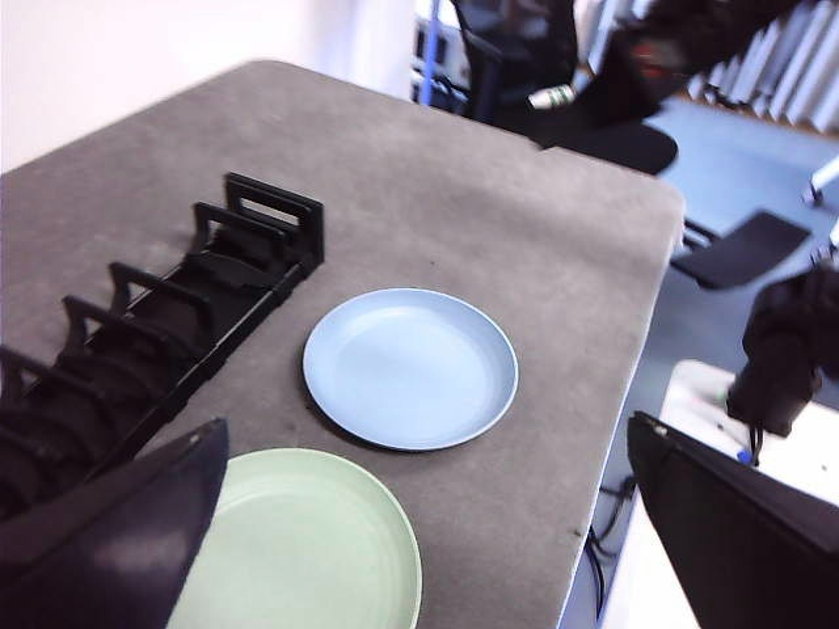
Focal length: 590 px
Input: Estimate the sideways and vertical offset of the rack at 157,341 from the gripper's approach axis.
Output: Left 216 mm / down 114 mm
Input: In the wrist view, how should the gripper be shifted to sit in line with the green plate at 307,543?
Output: Left 89 mm / down 238 mm
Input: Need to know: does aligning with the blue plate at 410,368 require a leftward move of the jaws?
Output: Yes
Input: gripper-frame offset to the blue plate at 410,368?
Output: Left 18 mm / down 178 mm / forward 405 mm
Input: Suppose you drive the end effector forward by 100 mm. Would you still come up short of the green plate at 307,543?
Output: Yes
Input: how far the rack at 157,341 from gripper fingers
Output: 405 mm
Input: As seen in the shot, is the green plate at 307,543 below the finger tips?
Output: Yes
